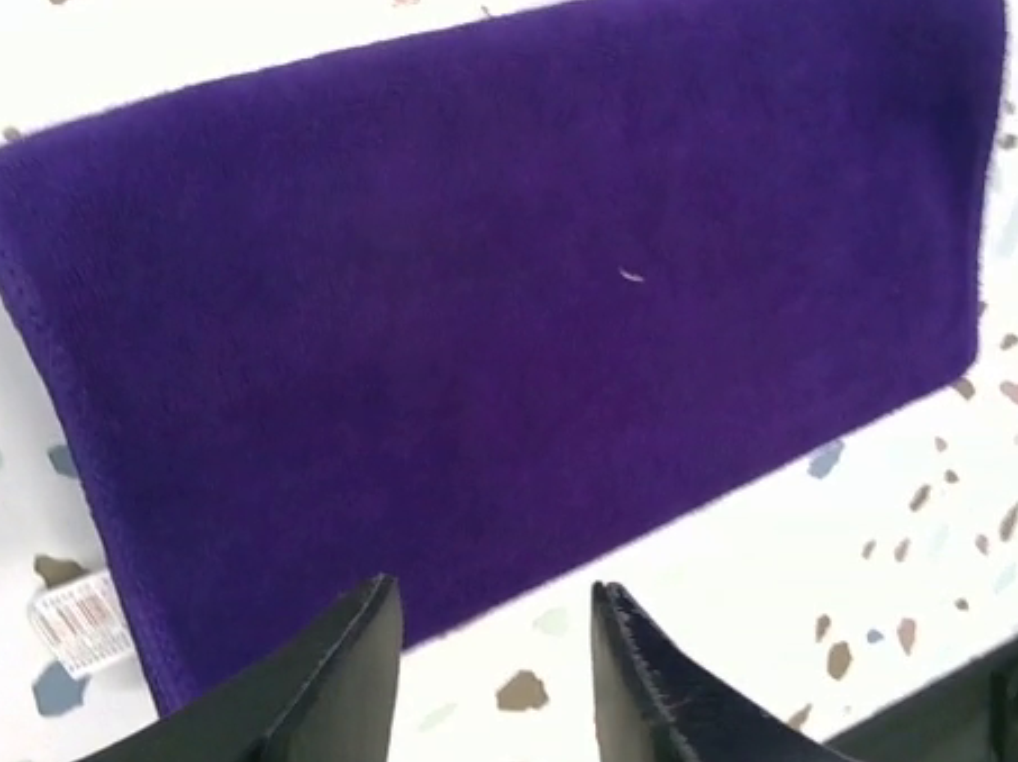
How far into the scene is the purple towel, counting from the camera?
Answer:
In this image, the depth of the purple towel is roughly 23.1 centimeters.
Verify: width of the purple towel > 8 centimeters?
Answer:
yep
From the camera, how far is the little white tag?
Answer:
From where the picture was taken, the little white tag is about 21.1 centimeters away.
